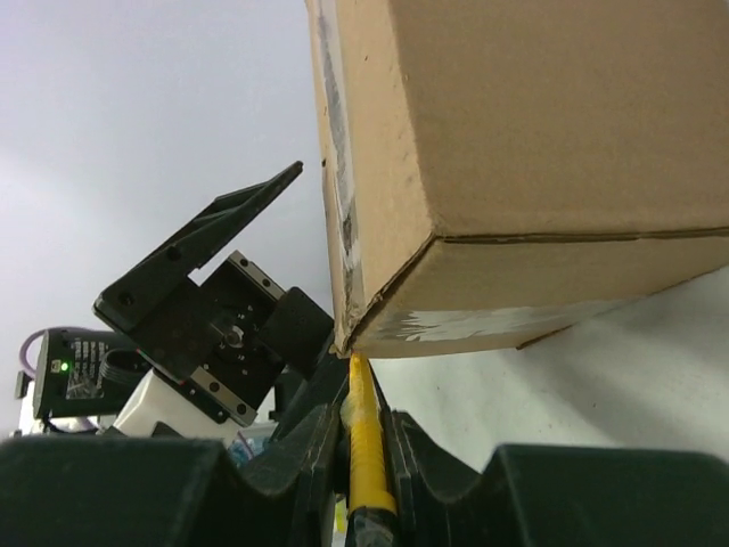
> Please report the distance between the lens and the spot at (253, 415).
0.242 metres or so.
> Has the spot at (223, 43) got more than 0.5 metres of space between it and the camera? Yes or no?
yes
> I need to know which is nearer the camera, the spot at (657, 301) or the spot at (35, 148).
The spot at (657, 301) is closest.
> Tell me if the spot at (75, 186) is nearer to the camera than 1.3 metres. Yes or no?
yes
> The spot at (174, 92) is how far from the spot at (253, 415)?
Roughly 0.677 metres.
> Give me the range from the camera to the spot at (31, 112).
Its depth is about 0.730 metres.
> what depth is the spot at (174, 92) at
It's 0.743 metres away.
